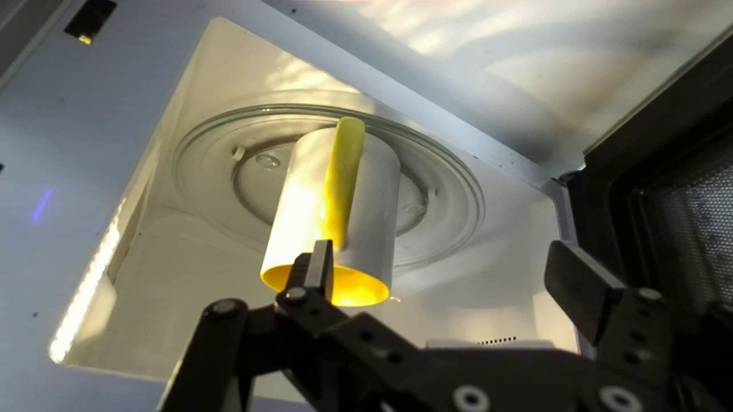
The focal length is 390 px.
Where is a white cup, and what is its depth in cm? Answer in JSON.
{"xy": [372, 217], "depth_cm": 23.4}
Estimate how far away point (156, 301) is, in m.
0.461
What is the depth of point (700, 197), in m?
0.231
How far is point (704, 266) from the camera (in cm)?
21.8
